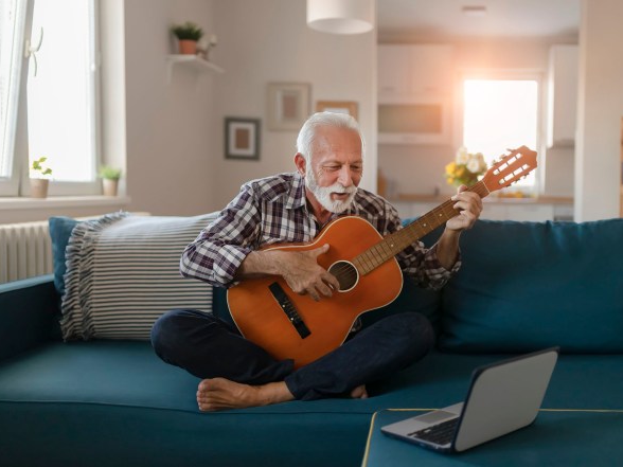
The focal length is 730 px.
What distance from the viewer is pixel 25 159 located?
10.6 ft

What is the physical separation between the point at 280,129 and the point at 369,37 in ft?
3.18

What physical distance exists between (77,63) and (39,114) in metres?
0.46

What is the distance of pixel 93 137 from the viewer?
12.8 feet

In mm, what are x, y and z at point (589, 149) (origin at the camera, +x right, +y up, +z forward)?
(2010, 605, 5318)

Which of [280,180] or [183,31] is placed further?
[183,31]

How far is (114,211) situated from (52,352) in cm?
181

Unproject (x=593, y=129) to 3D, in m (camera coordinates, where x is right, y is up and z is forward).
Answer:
(2.04, 0.75, 5.31)

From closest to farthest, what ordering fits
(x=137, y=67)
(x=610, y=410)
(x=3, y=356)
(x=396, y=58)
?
(x=610, y=410)
(x=3, y=356)
(x=137, y=67)
(x=396, y=58)

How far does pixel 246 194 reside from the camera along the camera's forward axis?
2.05 metres

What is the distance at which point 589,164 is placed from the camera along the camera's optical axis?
5.33 meters

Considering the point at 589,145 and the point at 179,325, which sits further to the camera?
the point at 589,145

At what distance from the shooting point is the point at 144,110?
13.9 ft

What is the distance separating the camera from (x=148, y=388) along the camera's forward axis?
1.81 m

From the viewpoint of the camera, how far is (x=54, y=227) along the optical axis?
7.78 ft

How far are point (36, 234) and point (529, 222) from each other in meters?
1.85

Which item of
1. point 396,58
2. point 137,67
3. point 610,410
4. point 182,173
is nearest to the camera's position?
point 610,410

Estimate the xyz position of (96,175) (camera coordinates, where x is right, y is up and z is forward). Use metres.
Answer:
(-1.14, 0.31, 3.91)

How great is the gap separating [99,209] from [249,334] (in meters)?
2.05

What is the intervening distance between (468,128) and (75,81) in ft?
16.2

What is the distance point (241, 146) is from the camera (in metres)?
5.65

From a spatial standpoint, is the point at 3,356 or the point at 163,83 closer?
the point at 3,356

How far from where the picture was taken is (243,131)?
18.5 feet
